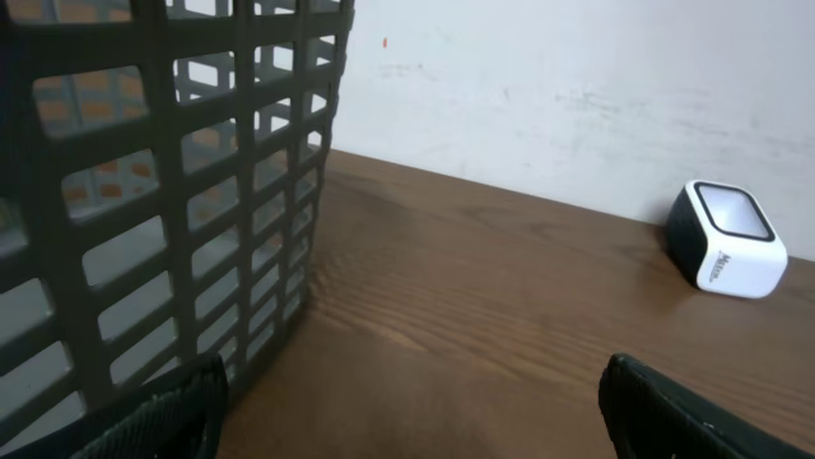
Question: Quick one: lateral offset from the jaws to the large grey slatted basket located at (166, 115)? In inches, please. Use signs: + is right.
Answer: -2.8

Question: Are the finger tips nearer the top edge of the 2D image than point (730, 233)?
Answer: no

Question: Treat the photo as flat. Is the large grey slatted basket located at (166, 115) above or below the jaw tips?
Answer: above

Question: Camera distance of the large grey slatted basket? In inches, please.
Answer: 4.7

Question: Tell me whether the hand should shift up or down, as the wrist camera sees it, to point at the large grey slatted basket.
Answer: up

